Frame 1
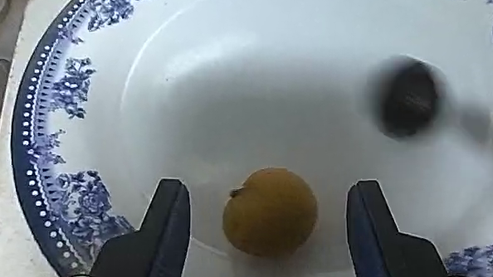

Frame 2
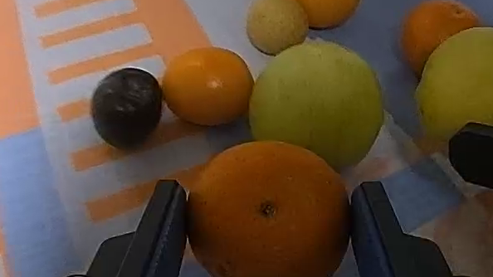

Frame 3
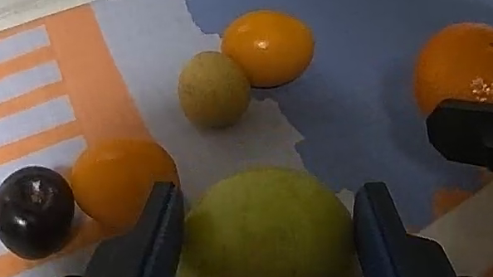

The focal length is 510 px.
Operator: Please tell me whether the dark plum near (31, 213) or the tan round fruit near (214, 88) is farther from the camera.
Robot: The tan round fruit.
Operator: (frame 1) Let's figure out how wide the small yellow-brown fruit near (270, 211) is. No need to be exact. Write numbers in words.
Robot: Three centimetres.
